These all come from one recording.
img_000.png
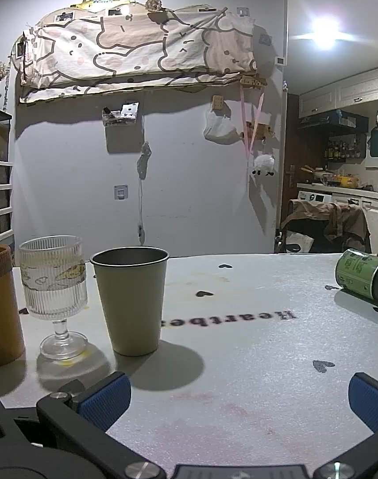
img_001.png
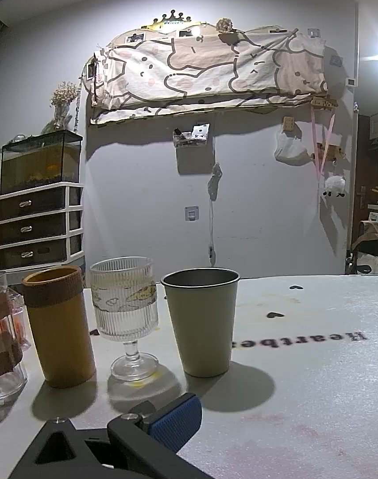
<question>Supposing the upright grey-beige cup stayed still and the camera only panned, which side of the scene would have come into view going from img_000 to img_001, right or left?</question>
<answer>left</answer>
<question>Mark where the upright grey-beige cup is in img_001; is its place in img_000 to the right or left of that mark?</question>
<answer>left</answer>
